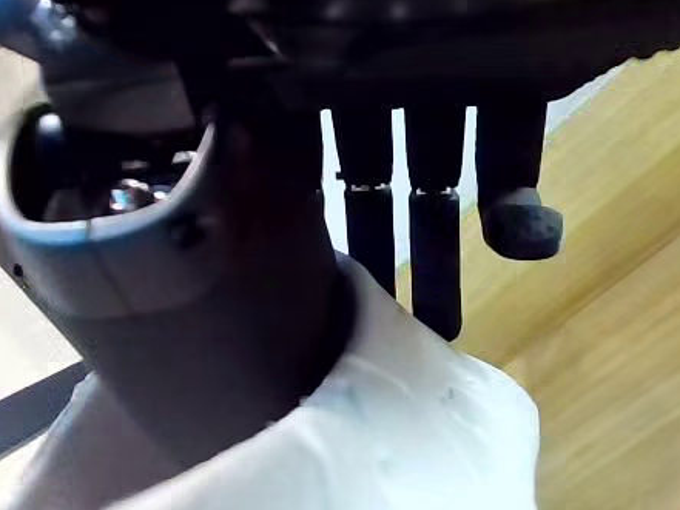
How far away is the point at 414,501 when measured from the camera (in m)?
0.07

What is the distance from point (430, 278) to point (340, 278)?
5.7 centimetres

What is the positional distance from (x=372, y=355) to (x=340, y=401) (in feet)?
0.03

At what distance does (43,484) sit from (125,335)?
0.04m

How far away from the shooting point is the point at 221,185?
2.13 inches

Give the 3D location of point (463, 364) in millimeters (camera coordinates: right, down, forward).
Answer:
(25, 22, 94)

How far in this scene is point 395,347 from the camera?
0.08 metres

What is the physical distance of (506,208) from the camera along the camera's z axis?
117 millimetres

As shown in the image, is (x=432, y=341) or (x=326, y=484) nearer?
(x=326, y=484)

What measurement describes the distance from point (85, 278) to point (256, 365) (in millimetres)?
24

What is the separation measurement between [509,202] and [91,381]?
0.10m

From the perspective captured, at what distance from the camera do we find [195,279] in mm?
56

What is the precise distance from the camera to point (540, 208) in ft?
0.38

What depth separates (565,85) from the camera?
6.2cm

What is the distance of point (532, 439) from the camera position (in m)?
0.10

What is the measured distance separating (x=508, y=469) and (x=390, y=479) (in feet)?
0.09

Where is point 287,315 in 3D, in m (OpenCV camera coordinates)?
(-0.007, 0.008, 0.066)

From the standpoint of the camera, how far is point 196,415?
0.07m

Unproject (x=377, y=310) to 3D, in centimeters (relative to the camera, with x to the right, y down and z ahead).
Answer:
(0.7, 1.0, 8.6)

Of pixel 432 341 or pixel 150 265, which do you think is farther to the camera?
pixel 432 341
